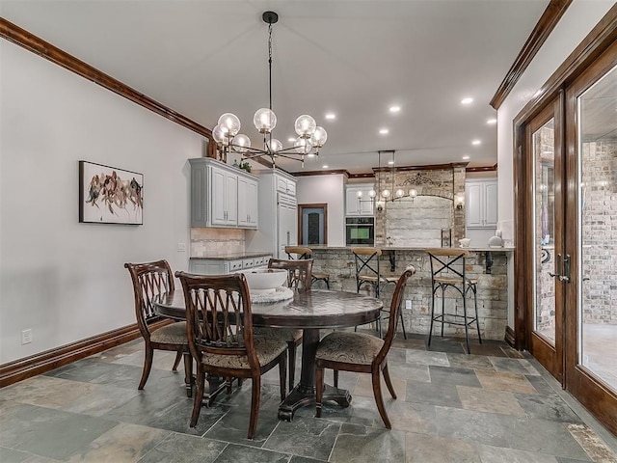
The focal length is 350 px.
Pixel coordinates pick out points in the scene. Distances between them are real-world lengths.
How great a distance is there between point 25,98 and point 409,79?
3.52 m

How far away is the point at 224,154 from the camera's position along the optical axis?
5566mm

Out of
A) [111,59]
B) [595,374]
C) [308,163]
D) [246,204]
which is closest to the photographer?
[595,374]

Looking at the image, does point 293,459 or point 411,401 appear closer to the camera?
point 293,459

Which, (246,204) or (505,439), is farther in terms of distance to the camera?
(246,204)

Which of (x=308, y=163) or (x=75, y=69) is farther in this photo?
(x=308, y=163)

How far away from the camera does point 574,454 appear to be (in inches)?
72.2

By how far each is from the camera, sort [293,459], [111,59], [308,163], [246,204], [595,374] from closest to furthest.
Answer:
[293,459]
[595,374]
[111,59]
[246,204]
[308,163]

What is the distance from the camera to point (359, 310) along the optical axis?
7.02 ft

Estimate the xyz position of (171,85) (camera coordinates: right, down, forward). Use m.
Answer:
(-1.49, -1.59, 3.85)

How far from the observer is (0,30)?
2727 millimetres

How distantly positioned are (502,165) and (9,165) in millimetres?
4827

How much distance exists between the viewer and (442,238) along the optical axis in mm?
8562

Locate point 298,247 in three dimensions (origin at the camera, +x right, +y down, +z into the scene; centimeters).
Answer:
(-14, 21, 478)

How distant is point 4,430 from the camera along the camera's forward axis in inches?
83.4

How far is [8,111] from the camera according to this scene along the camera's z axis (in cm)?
279

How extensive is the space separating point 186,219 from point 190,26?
2706mm

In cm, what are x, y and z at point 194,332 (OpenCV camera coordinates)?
(-69, 61, 213)

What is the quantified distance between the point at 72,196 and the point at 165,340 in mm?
1768

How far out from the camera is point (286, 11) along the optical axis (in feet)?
8.49

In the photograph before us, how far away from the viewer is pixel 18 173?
2850mm

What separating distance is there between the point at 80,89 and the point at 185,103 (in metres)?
1.19

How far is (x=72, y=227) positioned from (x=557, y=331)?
166 inches
